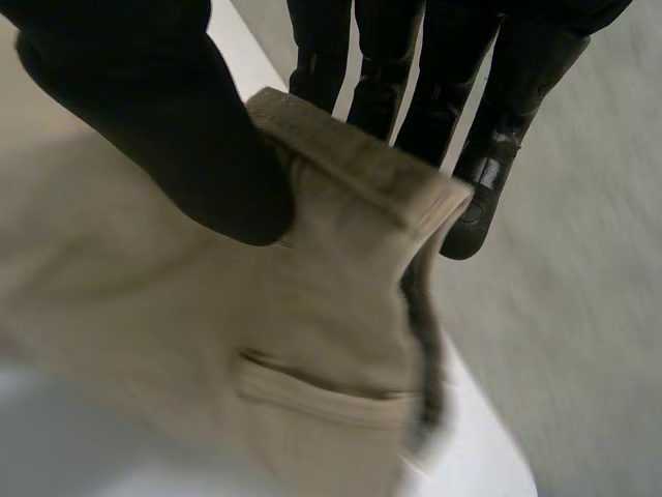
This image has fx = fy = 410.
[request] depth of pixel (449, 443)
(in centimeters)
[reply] It's 44.6 cm away.
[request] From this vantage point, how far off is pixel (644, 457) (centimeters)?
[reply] 52.1 cm, roughly.
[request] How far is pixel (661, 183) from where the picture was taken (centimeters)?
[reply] I'd say 48.0 cm.
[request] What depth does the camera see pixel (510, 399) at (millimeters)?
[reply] Somewhere near 592 mm.
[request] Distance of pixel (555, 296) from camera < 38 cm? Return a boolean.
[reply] false
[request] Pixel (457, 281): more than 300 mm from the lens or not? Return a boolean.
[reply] true
